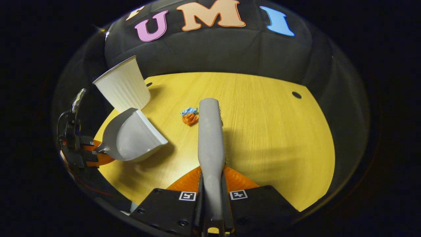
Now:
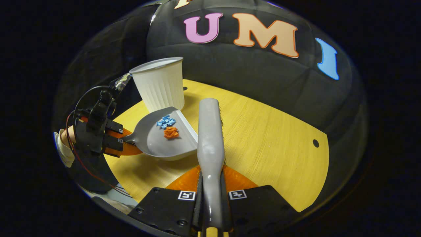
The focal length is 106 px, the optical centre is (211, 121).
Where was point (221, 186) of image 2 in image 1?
on the gripper
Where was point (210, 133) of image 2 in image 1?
moved
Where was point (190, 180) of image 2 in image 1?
on the gripper
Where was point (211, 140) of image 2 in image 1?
moved
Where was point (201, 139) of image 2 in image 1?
moved
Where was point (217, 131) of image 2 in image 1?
moved
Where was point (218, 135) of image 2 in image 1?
moved
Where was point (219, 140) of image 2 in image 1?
moved
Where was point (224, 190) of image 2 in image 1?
on the gripper
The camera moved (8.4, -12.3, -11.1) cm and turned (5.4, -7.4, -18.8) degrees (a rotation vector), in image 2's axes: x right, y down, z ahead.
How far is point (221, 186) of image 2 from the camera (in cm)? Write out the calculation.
Match in image 1: it moves with the camera, so can't triangulate
Estimated depth ≈ 8.7 cm
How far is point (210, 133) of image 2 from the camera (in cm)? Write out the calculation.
Match in image 1: it moved, so can't triangulate
Estimated depth ≈ 12.3 cm
